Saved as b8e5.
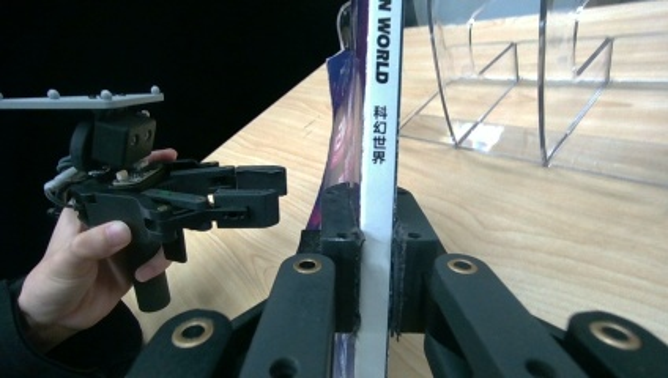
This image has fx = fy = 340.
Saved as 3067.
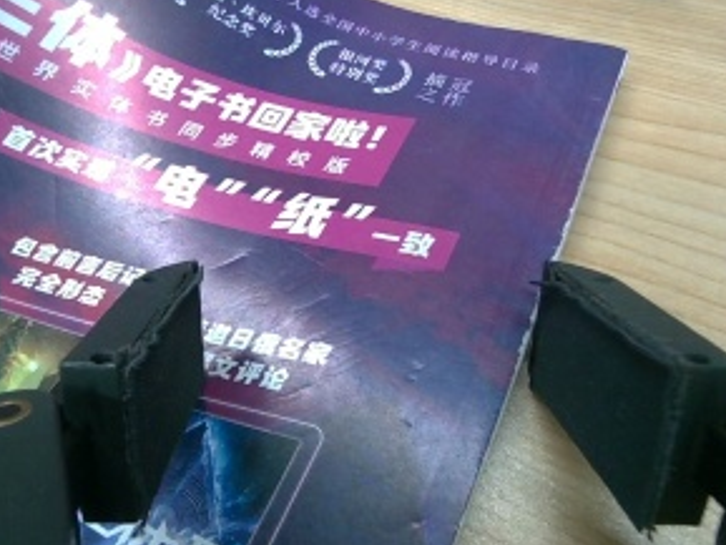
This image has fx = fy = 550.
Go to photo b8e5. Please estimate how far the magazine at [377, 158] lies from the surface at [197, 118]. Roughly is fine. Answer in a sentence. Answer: The distance is about 1.45 metres.
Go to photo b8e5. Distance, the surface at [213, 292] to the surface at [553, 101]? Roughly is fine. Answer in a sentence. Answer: My estimate is 0.37 metres.
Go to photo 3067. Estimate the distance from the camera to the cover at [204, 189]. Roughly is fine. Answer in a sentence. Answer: The cover at [204, 189] sits about 0.13 metres away.
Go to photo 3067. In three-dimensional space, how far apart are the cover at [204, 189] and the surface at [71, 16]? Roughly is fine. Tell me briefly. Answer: About 0.07 metres, straight-line.
